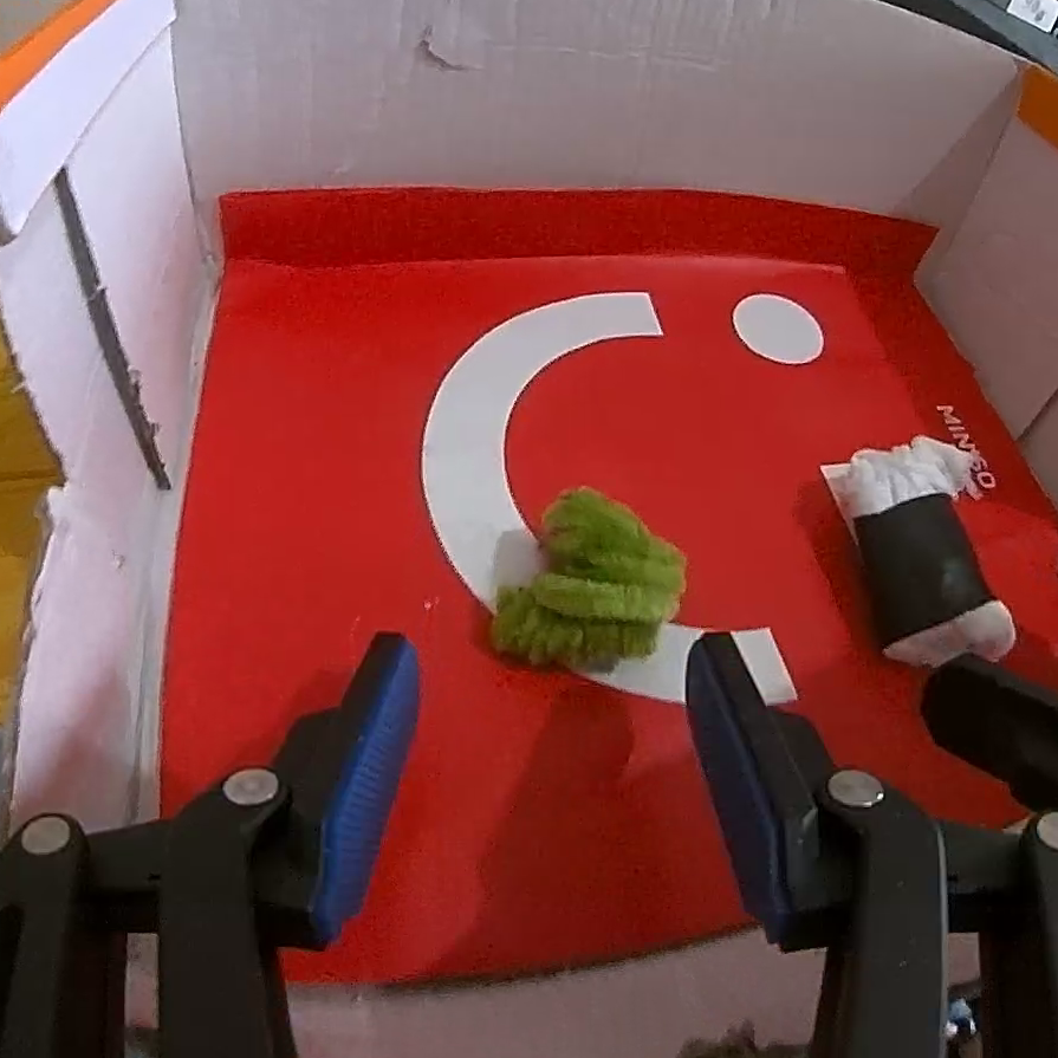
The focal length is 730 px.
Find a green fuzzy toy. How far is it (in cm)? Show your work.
Location: (598, 604)
Edge pixels: (553, 663), (635, 518)
Span in the image = sqrt((635 - 553)^2 + (663 - 518)^2) = 167 px
Real span: about 3.3 cm
Depth = focal length * real span / span in the image = 730 * 3.3 / 167 = 14.4 cm
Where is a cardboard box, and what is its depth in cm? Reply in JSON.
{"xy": [257, 59], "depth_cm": 16.1}
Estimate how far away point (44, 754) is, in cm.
8.5
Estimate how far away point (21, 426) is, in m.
0.172
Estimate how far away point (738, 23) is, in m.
0.181
